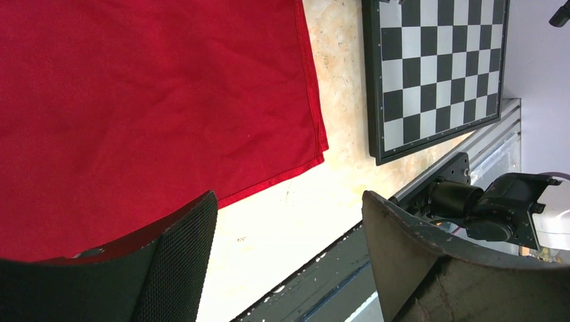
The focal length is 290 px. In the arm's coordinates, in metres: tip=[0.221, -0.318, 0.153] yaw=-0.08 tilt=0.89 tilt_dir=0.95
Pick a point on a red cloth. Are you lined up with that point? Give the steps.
Red cloth: pixel (159, 90)
Going straight down, the gripper lands at: (207, 164)
Offset right in the image ~ -0.038 m
Offset up in the image ~ 0.063 m
Image right, in the arm's axes = (cos(yaw), sin(yaw)) = (cos(-0.08), sin(-0.08)) = (0.997, -0.080)
Image up, in the arm's axes = (-sin(yaw), cos(yaw)) = (0.080, 0.997)
Move = offset right * image right + offset up * image up = -0.038 * (0.997, -0.080) + 0.063 * (0.080, 0.997) = (-0.033, 0.066) m
New position = tip + move = (0.221, -0.318) + (-0.033, 0.066) = (0.188, -0.252) m
Distance to move = sqrt((-0.033)**2 + 0.066**2) = 0.074 m
Lined up (within 0.02 m)? 0.074 >= 0.02, so no
